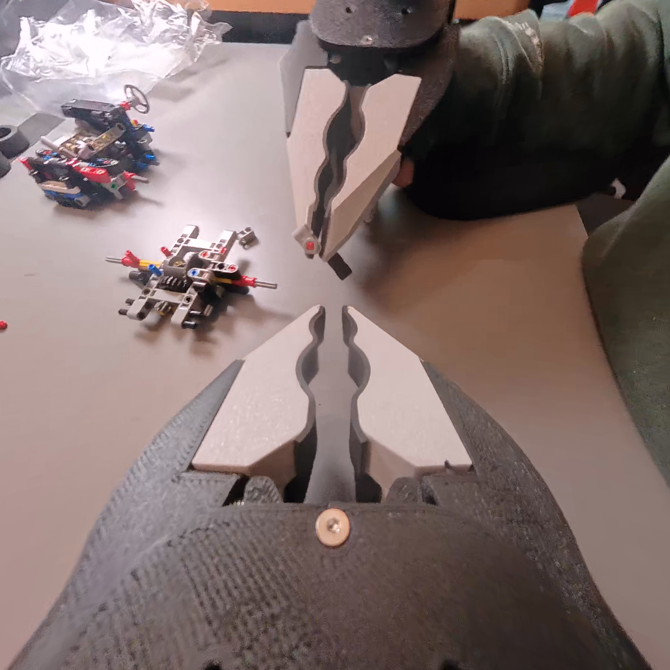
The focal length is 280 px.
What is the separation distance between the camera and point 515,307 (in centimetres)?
20.0

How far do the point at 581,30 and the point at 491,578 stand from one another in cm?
32.8

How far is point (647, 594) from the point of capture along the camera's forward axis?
0.403 feet

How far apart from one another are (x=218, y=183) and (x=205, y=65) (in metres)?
0.306

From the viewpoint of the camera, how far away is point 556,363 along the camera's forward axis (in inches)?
7.01

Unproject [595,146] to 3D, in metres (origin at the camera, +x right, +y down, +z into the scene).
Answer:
(0.209, -0.151, 0.226)

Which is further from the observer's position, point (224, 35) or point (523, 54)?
point (224, 35)

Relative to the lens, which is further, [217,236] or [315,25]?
[217,236]

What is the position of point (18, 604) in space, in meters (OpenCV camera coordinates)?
(-0.138, 0.117, 0.122)

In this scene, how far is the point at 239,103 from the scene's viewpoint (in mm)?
361

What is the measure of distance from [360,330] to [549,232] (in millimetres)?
228

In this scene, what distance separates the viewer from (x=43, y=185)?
0.801ft

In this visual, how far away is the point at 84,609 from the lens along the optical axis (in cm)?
4.4

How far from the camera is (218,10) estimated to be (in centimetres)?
44.5

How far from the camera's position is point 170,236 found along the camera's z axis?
24.0 centimetres

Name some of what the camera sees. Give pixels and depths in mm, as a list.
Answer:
- connector (308, 243): 140 mm
- table (471, 326): 192 mm

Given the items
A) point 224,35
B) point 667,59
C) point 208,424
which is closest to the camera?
point 208,424

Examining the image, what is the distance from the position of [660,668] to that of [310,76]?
31.2 cm
